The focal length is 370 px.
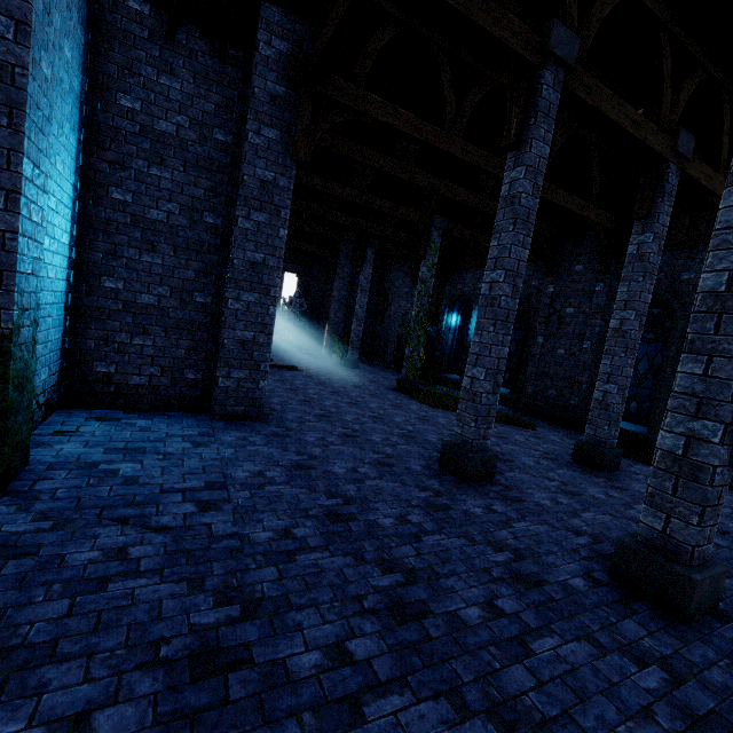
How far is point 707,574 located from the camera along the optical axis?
3.50 m

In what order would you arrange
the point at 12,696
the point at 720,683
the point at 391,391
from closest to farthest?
the point at 12,696 → the point at 720,683 → the point at 391,391

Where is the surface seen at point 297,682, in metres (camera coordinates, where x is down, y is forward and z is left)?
(2.01, 2.34, 0.44)

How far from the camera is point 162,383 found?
724cm

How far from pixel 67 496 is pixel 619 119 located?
10.1 metres

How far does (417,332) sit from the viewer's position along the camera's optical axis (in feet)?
48.6

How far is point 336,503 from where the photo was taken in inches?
187

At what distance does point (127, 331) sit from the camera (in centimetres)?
685

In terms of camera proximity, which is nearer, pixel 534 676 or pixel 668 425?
pixel 534 676

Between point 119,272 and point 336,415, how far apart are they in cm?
545

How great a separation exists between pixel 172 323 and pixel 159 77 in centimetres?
431

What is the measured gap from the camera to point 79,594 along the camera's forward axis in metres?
2.73

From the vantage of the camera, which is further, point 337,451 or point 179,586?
point 337,451

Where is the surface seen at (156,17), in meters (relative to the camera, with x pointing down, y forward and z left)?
(-5.99, 6.29, 3.61)

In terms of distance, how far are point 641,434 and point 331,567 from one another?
1068 centimetres

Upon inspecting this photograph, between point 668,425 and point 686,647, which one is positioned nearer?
point 686,647

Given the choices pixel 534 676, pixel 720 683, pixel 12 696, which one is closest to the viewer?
pixel 12 696

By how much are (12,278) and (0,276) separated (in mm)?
84

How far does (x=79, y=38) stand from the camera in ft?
18.4

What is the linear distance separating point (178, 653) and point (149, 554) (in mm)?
1127

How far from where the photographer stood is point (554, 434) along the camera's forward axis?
1130 centimetres

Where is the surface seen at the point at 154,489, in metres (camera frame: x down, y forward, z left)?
(1.47, 4.39, 2.54)

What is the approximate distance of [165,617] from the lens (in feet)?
8.70
